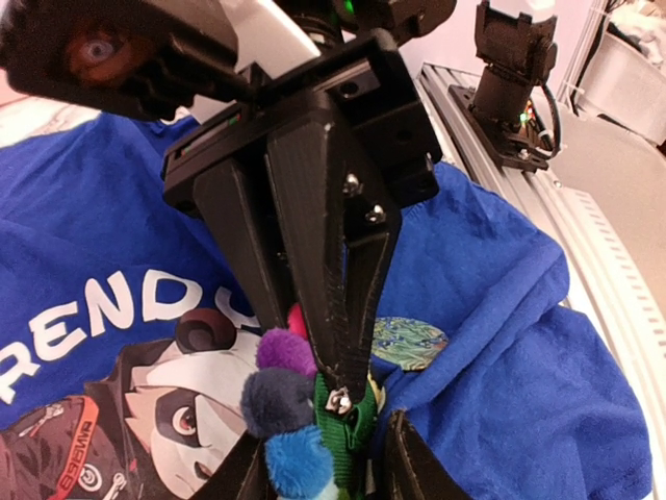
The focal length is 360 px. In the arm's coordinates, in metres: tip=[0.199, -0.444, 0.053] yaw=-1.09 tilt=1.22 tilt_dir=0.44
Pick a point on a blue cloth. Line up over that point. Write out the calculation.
Blue cloth: pixel (526, 408)
Spot straight below the gripper: (331, 429)
Gap right in the picture ≈ 0.091 m
Gap up in the picture ≈ 0.012 m
Picture right, in the arm's axes = (cos(yaw), sin(yaw)) = (cos(-1.09), sin(-1.09)) = (0.462, -0.887)
Picture up, in the arm's axes = (-sin(yaw), cos(yaw)) = (0.887, 0.462)
Move = gap right × picture right + gap up × picture up = 0.091 × (0.462, -0.887) + 0.012 × (0.887, 0.462) = (0.053, -0.075) m
New position = tip + move = (0.199, -0.444) + (0.053, -0.075) = (0.252, -0.519) m
Distance to move = √(0.053² + (-0.075)²) = 0.092 m
Lined up already (within 0.02 m)? 0.092 ≥ 0.02, so no
